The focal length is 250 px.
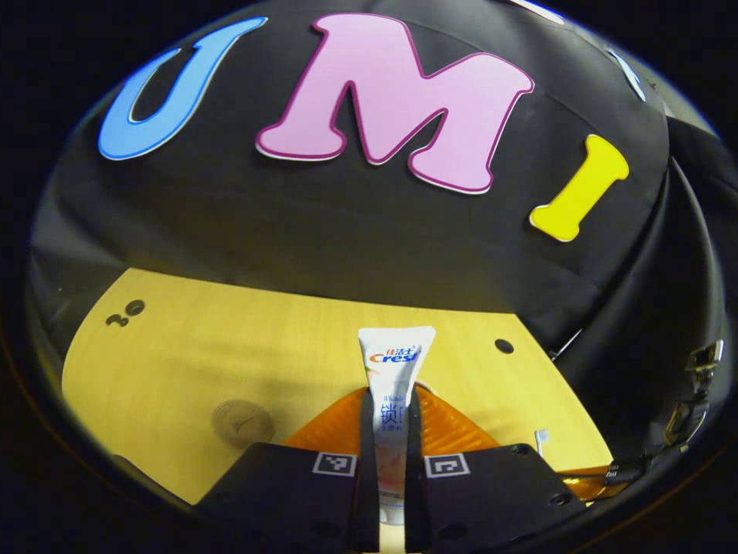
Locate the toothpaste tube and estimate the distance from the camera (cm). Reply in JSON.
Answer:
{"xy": [393, 384], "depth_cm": 12.3}

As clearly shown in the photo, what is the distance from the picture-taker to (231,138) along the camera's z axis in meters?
0.258

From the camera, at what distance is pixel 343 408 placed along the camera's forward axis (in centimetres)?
10.9

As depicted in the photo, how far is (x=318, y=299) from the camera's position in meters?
0.519

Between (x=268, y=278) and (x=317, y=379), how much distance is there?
24.8 cm

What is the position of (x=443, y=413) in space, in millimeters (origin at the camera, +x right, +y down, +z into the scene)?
(35, 75, 98)

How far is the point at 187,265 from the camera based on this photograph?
1.391 ft

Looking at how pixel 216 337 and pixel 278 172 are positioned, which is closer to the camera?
pixel 278 172

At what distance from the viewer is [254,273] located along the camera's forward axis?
459 millimetres

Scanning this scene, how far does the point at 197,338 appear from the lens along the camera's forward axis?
349 mm

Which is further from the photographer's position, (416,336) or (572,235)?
(572,235)

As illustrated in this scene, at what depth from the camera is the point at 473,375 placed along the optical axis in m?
0.404

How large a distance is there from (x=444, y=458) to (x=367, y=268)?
0.414 m

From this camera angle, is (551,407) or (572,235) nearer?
(551,407)

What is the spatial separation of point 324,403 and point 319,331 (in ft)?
0.543

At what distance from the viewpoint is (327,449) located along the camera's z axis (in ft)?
0.234

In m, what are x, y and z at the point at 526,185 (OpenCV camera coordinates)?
(0.269, -0.186, 0.340)

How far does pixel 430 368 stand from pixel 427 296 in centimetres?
18.4
